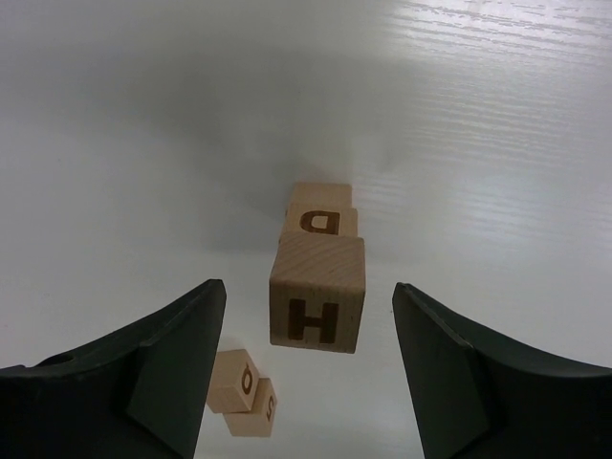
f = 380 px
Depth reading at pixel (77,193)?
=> about 8.2 inches
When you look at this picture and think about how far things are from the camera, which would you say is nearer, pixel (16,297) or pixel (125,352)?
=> pixel (125,352)
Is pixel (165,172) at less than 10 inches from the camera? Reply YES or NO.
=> YES
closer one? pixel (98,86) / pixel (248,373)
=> pixel (98,86)
